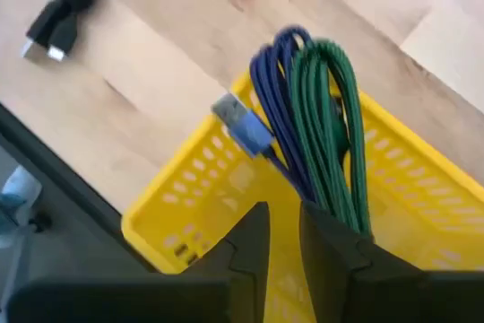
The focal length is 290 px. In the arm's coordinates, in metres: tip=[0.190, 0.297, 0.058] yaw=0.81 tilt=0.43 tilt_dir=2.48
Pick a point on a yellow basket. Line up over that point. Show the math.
Yellow basket: pixel (197, 206)
Spot straight below the gripper: (280, 201)
Offset right in the image ≈ -0.047 m
Offset up in the image ≈ -0.002 m
Image right, in the arm's axes = (cos(yaw), sin(yaw)) = (cos(0.81), sin(0.81)) = (0.689, 0.724)
Image up, in the arm's axes = (-sin(yaw), cos(yaw)) = (-0.724, 0.689)
Move = offset right * image right + offset up * image up = -0.047 * (0.689, 0.724) + (-0.002) * (-0.724, 0.689) = (-0.031, -0.035) m
Goal = tip + move = (0.190, 0.297) + (-0.031, -0.035) = (0.159, 0.262) m
Length of the move = sqrt((-0.031)^2 + (-0.035)^2) = 0.047 m
Lined up before moving (within 0.02 m)? 0.047 >= 0.02, so no
